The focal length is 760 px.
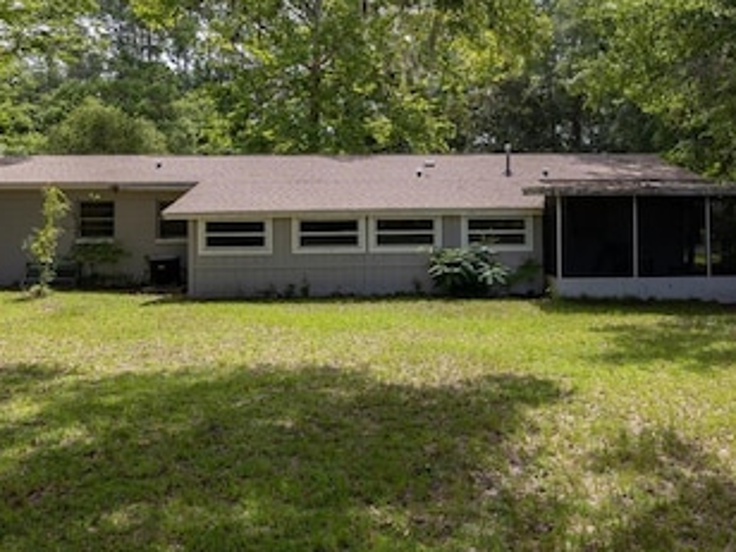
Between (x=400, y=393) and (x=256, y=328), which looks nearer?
(x=400, y=393)

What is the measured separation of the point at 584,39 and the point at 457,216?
17.4 meters

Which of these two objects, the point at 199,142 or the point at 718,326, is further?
the point at 199,142

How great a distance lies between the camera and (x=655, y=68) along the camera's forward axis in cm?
1704

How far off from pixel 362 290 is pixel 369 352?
620cm

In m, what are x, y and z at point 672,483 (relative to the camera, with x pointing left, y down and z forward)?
(-2.02, 1.35, 5.02)

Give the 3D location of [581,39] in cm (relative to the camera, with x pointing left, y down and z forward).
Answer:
(-862, -953, 2922)

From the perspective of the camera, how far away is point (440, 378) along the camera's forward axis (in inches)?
312

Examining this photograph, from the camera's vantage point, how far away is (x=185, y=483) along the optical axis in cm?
512

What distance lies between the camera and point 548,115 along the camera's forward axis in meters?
33.5

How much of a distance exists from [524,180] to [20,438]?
1261 centimetres

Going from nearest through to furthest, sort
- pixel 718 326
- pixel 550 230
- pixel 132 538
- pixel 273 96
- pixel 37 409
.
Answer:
pixel 132 538 < pixel 37 409 < pixel 718 326 < pixel 550 230 < pixel 273 96

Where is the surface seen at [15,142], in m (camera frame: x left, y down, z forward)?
(11.33, -4.43, 25.24)

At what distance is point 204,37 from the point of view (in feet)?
85.4

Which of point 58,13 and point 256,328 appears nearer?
point 256,328

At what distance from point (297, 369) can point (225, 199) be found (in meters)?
7.97

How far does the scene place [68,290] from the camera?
1700 centimetres

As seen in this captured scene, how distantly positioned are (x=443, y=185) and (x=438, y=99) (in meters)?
12.6

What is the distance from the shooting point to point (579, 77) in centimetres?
2277

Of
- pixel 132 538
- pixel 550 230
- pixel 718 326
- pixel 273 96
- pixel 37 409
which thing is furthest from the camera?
pixel 273 96

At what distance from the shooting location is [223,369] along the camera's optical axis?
28.1ft

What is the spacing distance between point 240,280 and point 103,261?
4.00 m

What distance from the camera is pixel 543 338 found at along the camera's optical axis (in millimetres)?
10223
